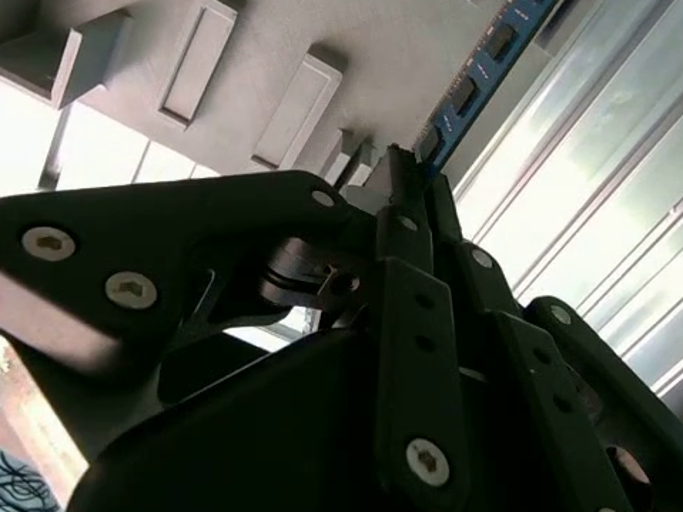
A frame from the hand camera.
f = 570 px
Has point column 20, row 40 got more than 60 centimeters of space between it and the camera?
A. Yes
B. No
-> B
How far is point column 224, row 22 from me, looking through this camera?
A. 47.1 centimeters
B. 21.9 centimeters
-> B
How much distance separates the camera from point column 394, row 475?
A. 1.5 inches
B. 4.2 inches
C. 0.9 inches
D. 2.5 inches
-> D
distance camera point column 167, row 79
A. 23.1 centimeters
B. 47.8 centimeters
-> A
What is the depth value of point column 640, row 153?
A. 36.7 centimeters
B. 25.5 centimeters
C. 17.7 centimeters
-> B
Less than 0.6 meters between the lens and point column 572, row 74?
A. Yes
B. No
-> A
